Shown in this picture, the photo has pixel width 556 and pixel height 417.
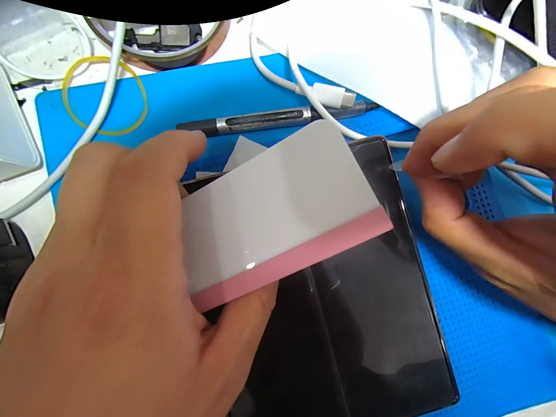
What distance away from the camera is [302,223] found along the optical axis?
0.10m

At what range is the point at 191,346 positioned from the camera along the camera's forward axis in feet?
0.26

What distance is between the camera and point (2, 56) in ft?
0.45

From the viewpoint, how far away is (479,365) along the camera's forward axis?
14.3 cm

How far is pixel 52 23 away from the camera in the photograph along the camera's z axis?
0.458 ft

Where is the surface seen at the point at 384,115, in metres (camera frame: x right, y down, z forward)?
(0.066, -0.058, 0.147)

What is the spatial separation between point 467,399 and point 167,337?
178mm

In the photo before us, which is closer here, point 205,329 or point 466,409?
point 205,329

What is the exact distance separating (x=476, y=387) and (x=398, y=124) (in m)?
0.17

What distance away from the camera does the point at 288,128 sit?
0.468 feet

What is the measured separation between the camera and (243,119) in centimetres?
13.6

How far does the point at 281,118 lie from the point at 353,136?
0.04 metres

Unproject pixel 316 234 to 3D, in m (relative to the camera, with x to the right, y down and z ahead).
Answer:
(0.015, 0.010, 0.093)

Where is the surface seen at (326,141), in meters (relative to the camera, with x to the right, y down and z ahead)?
(0.019, -0.026, 0.092)

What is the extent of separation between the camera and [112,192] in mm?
79

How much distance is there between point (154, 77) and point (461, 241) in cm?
19.0

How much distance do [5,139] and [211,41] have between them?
122 millimetres

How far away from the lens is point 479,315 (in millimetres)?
145

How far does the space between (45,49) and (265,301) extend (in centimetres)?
19.6

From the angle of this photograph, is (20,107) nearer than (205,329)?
No

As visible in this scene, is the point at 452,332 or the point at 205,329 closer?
the point at 205,329
